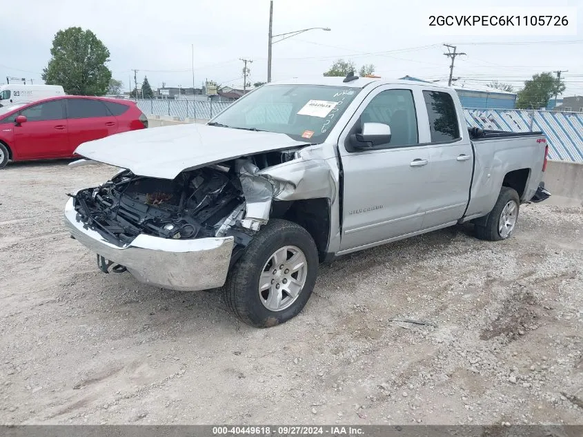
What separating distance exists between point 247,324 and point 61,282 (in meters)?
1.94

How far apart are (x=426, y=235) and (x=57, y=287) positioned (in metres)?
4.49

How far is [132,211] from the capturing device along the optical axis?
3941mm

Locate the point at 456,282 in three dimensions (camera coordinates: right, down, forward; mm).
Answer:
(1661, 639, 5004)

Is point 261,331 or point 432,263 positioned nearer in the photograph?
point 261,331

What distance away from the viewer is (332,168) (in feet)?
13.0

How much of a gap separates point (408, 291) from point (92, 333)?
2.78 metres

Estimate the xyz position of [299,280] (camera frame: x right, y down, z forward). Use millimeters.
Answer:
(66, 496, 3965)

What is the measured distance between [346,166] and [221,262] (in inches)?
53.8

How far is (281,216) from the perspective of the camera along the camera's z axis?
4137 mm

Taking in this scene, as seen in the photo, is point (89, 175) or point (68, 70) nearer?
point (89, 175)

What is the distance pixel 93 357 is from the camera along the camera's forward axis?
338 cm

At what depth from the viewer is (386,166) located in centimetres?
440

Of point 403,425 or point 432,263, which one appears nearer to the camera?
point 403,425

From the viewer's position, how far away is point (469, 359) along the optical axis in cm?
356

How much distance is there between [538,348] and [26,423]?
3.48 meters

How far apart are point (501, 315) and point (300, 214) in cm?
194

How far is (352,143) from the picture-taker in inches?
162

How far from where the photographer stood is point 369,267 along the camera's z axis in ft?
17.2

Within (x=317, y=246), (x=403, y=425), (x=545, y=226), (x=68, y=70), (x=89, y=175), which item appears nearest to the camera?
(x=403, y=425)

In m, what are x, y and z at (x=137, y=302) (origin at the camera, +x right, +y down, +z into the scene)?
(-1.30, 0.71, 4.20)

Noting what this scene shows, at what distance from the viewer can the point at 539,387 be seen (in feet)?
10.7

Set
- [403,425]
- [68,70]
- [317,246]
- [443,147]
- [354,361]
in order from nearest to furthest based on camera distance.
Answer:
[403,425] < [354,361] < [317,246] < [443,147] < [68,70]
